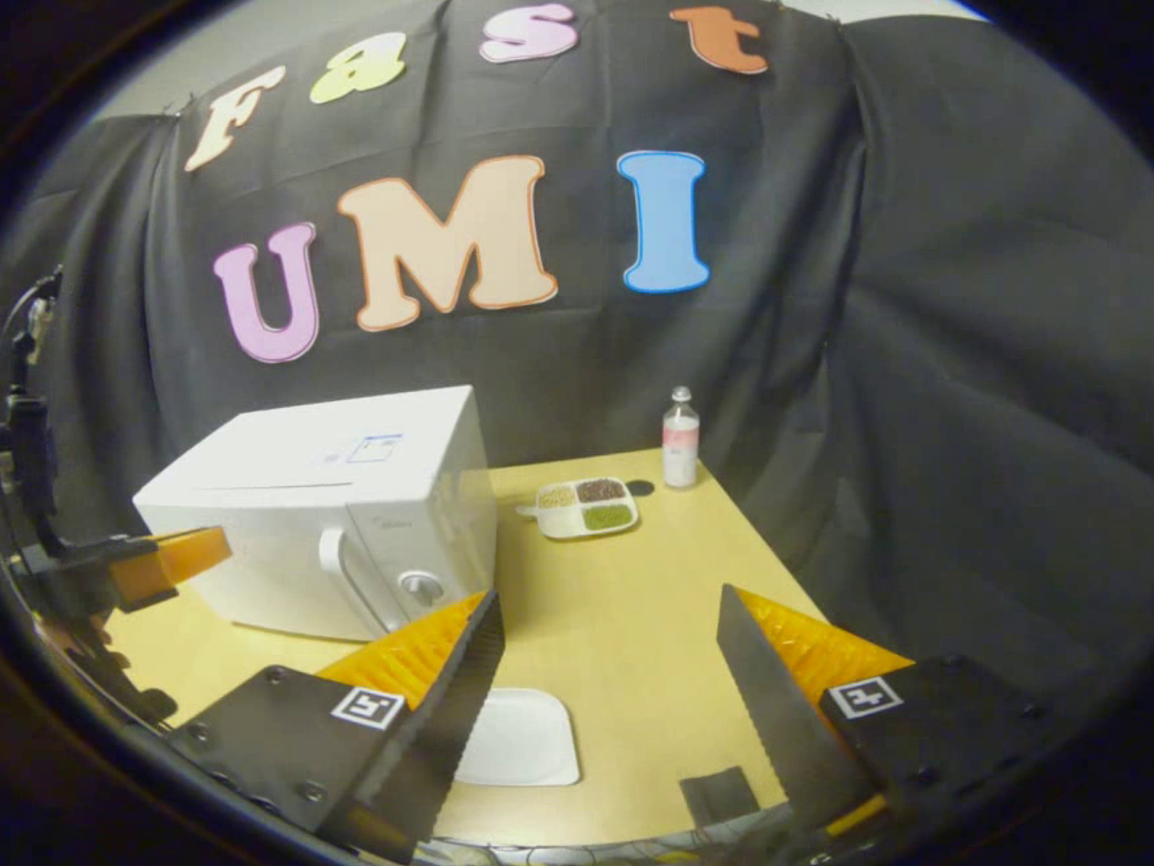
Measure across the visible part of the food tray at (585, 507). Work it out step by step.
Real size ≈ 16.0 cm
Edges: (535, 515), (635, 501)
Apparent size = √((635 - 535)² + (515 - 501)²) = 101 px
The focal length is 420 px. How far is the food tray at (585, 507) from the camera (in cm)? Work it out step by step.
Distance from the camera = focal length · real size / apparent size = 420 · 16.0 / 101 = 66.5 cm
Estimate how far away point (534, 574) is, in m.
0.520
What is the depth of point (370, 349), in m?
0.666
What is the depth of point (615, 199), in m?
0.630
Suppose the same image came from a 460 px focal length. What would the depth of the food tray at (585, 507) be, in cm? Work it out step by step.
Distance from the camera = focal length · real size / apparent size = 460 · 16.0 / 101 = 72.9 cm
